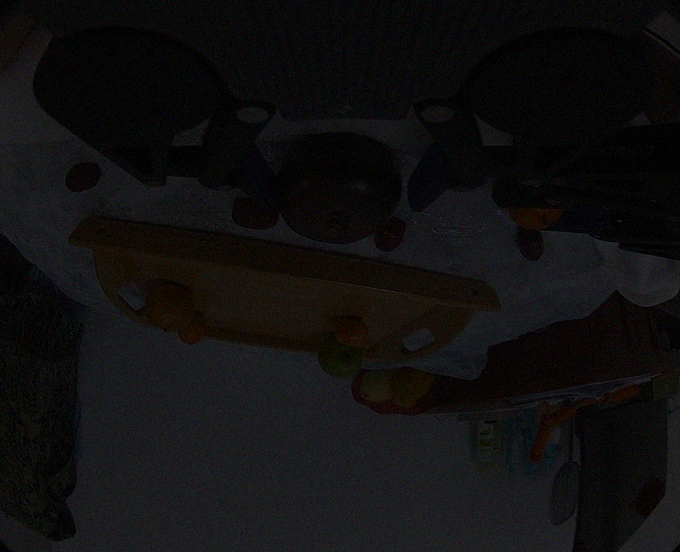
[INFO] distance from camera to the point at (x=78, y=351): 55.3 centimetres.
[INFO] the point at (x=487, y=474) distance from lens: 66.5 centimetres.
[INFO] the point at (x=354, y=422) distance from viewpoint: 76.2 centimetres.
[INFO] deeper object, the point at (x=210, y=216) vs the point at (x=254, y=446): The point at (x=254, y=446).
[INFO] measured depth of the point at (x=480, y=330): 42.6 centimetres.
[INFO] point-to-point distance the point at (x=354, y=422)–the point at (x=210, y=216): 70.2 centimetres.
